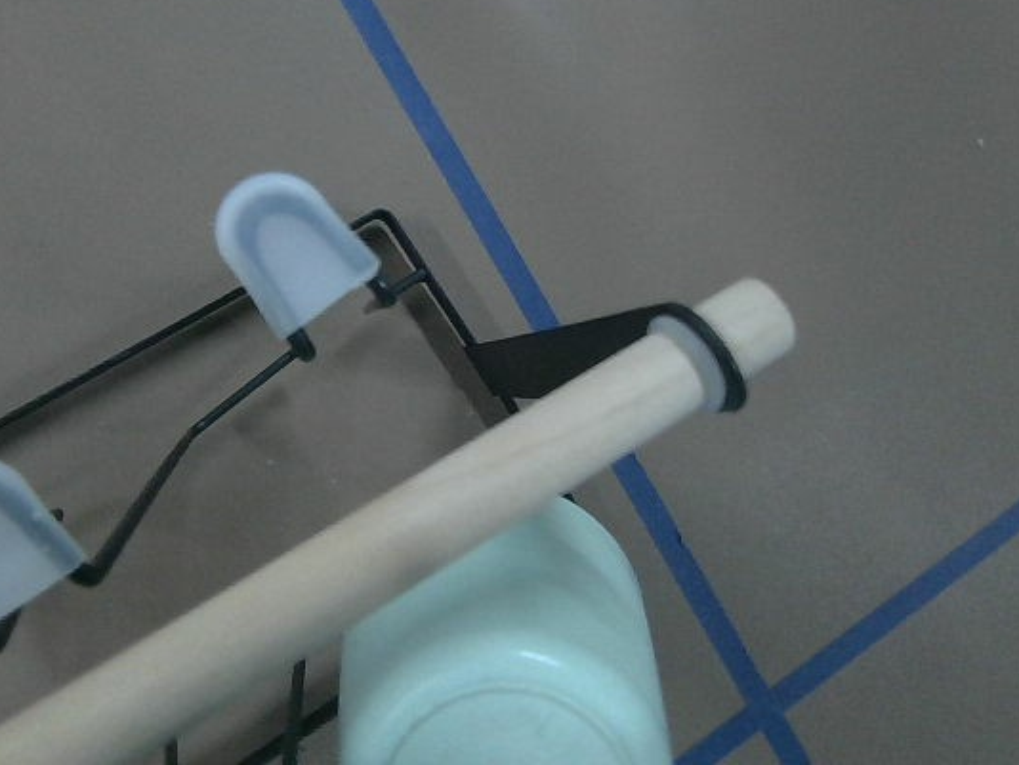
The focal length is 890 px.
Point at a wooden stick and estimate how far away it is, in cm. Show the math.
Location: (195, 664)
Opposite edges: (304, 543), (352, 623)
Apparent size = sqrt((352 - 304)^2 + (623 - 543)^2) = 93 px
Real size ≈ 1.3 cm
Depth = focal length * real size / apparent size = 890 * 1.3 / 93 = 12.4 cm
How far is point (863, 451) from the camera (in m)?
0.336
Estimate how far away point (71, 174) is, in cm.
29.6
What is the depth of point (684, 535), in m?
0.320
